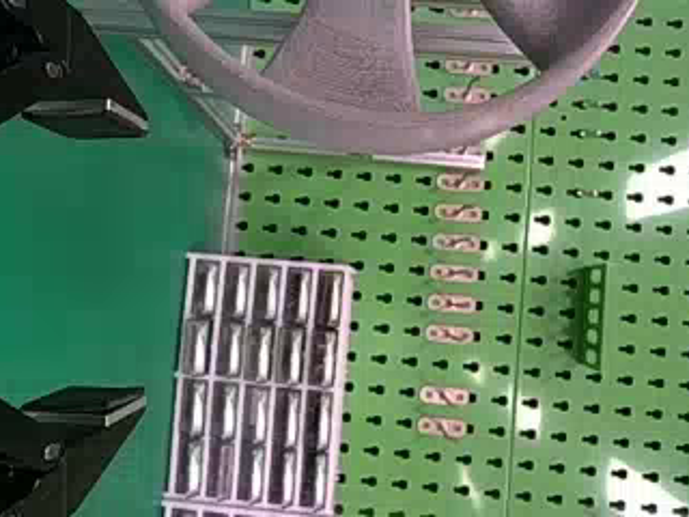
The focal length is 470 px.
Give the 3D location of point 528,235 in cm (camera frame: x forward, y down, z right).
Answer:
(76.0, -3.7, 30.3)

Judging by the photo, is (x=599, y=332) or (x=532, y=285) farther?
(x=532, y=285)

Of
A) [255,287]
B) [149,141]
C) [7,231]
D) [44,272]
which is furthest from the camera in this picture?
[255,287]

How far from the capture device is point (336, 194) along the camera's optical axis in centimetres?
78.2

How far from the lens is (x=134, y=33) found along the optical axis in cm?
38.1

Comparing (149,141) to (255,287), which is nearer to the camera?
(149,141)

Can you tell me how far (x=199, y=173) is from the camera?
25.76 inches

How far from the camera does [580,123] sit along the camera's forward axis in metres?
0.77

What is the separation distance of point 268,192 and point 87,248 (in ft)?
1.31

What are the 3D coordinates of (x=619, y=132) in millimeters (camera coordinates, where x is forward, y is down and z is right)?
(762, -210, 457)

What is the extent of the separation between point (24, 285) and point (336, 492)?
587 mm

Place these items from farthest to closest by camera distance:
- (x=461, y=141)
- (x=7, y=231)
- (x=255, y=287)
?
(x=255, y=287)
(x=7, y=231)
(x=461, y=141)

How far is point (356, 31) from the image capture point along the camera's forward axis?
247 millimetres

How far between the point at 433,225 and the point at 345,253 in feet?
0.50

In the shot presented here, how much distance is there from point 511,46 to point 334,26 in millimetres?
172

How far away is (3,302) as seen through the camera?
12.86 inches

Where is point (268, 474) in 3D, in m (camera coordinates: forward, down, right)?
(0.607, 0.284, -0.100)

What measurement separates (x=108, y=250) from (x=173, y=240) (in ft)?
0.47

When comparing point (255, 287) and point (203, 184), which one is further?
point (203, 184)

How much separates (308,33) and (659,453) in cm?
82.9

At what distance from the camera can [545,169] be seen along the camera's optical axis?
0.77 meters

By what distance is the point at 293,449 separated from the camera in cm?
60.6

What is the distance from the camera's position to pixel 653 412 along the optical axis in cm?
73.7
